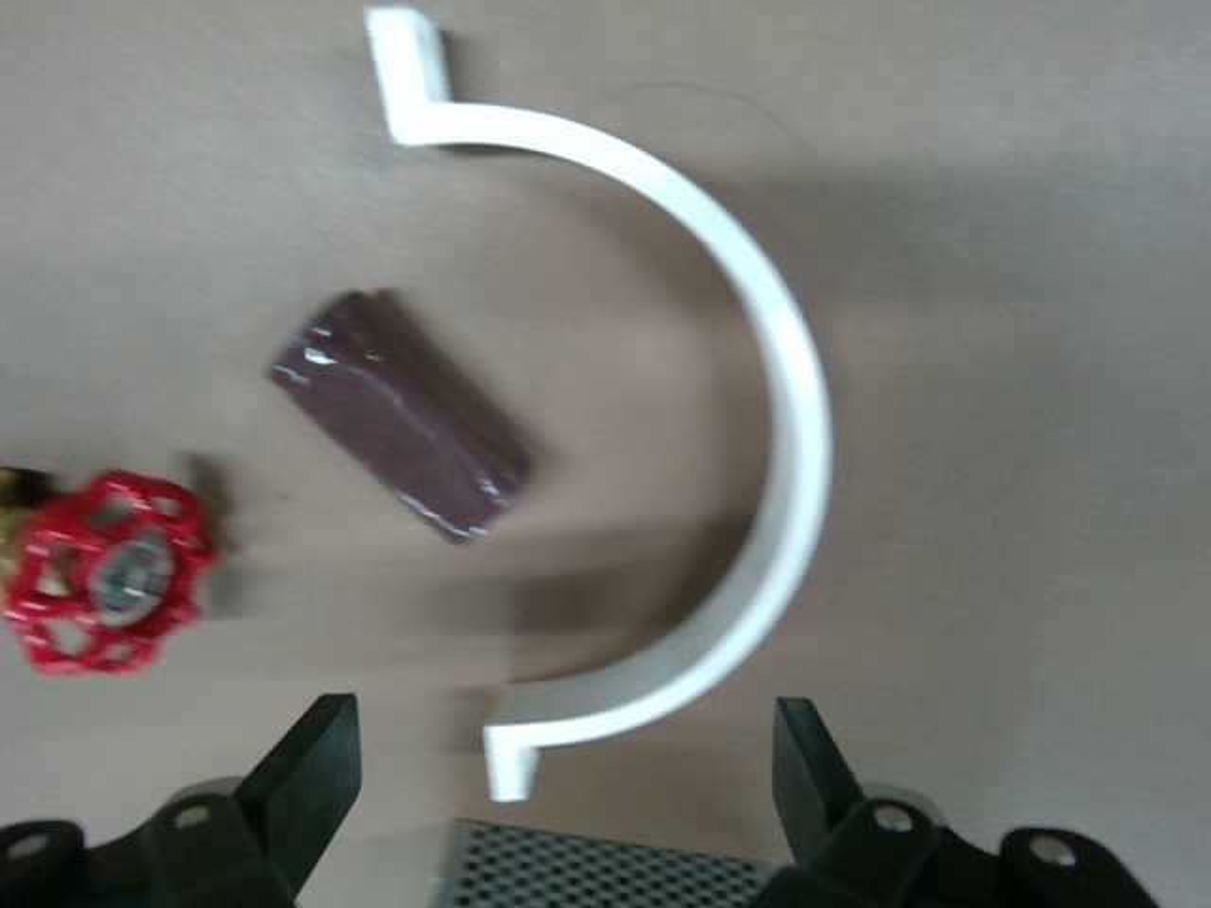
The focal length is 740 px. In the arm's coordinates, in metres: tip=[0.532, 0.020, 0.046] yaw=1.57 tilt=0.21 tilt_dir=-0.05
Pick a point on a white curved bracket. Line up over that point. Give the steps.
White curved bracket: pixel (608, 700)
Spot straight below the gripper: (577, 620)
Offset right in the image ≈ 0.009 m
Offset up in the image ≈ -0.015 m
Image right, in the arm's axes = (cos(yaw), sin(yaw)) = (cos(1.57), sin(1.57)) = (0.001, 1.000)
Image up, in the arm's axes = (-sin(yaw), cos(yaw)) = (-1.000, 0.001)
Move = offset right × image right + offset up × image up = 0.009 × (0.001, 1.000) + (-0.015) × (-1.000, 0.001) = (0.015, 0.009) m
New position = tip + move = (0.532, 0.020) + (0.015, 0.009) = (0.547, 0.029) m
Length of the move = √(0.015² + 0.009²) = 0.017 m
Lined up before moving (within 0.02 m)? 0.017 < 0.02, so yes
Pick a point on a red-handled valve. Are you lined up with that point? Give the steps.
Red-handled valve: pixel (110, 557)
Spot straight below the gripper: (577, 620)
Offset right in the image ≈ -0.107 m
Offset up in the image ≈ 0.038 m
Image right, in the arm's axes = (cos(yaw), sin(yaw)) = (cos(1.57), sin(1.57)) = (0.001, 1.000)
Image up, in the arm's axes = (-sin(yaw), cos(yaw)) = (-1.000, 0.001)
Move = offset right × image right + offset up × image up = -0.107 × (0.001, 1.000) + 0.038 × (-1.000, 0.001) = (-0.038, -0.107) m
New position = tip + move = (0.532, 0.020) + (-0.038, -0.107) = (0.494, -0.087) m
Length of the move = √((-0.038)² + (-0.107)²) = 0.114 m
Lined up (within 0.02 m)? 0.114 ≥ 0.02, so no
